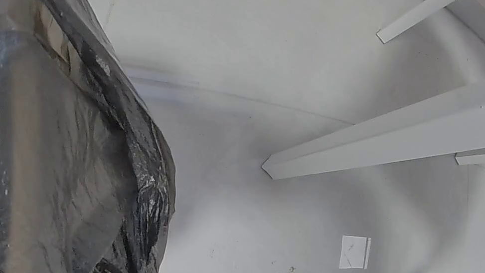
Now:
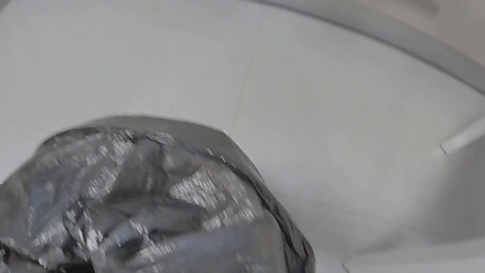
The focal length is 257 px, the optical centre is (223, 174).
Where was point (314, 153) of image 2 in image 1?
[217, 34]
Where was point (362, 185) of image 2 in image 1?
[280, 72]
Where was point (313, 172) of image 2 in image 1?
[216, 57]
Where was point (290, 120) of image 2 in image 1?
out of view
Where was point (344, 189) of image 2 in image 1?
[257, 76]
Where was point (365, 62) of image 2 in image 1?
out of view
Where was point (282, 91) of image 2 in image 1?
out of view
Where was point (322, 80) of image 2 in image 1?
out of view
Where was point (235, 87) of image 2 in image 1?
out of view
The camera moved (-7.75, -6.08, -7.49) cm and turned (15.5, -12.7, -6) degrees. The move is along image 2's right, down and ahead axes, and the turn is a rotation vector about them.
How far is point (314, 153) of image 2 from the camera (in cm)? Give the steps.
Match in image 1: (217, 34)
Lens distortion: too large to triangulate
Depth ≈ 45.3 cm
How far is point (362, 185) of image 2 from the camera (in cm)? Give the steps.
Match in image 1: (280, 72)
Lens distortion: too large to triangulate
Depth ≈ 43.9 cm
